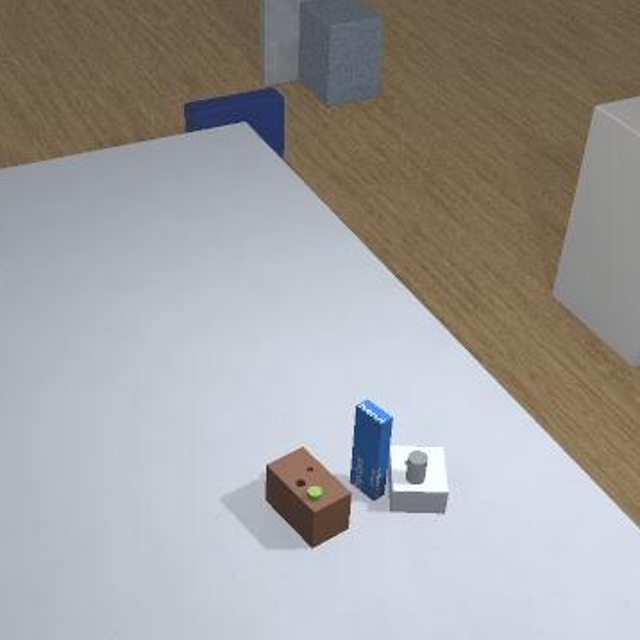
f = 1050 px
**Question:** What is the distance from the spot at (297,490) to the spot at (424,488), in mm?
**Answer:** around 132 mm

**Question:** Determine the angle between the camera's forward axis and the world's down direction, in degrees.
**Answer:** around 53°

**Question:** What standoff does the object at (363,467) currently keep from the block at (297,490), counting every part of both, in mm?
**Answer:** around 41 mm

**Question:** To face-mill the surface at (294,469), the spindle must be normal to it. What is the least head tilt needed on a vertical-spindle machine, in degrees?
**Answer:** around 0°

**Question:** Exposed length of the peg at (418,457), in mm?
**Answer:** around 29 mm

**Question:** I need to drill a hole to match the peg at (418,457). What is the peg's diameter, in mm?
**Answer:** around 20 mm

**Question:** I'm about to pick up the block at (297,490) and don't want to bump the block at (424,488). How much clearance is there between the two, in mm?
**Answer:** around 49 mm

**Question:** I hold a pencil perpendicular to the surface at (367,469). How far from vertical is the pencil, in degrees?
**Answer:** around 90°

